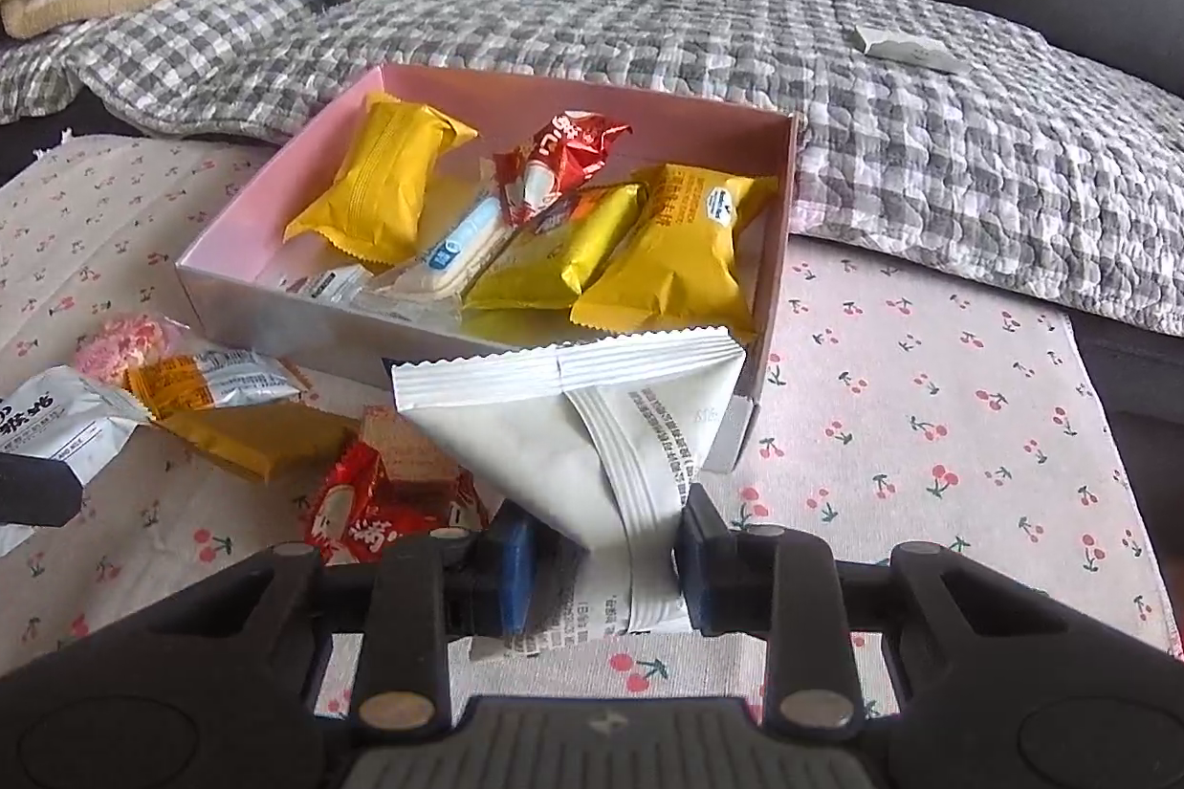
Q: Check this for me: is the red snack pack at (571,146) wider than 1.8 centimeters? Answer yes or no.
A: Yes
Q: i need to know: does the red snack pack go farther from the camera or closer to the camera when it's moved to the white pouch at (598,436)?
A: Closer
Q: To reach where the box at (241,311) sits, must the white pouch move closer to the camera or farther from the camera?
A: Farther
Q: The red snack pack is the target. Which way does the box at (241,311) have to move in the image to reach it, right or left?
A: Right
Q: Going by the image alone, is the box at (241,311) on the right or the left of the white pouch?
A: Left
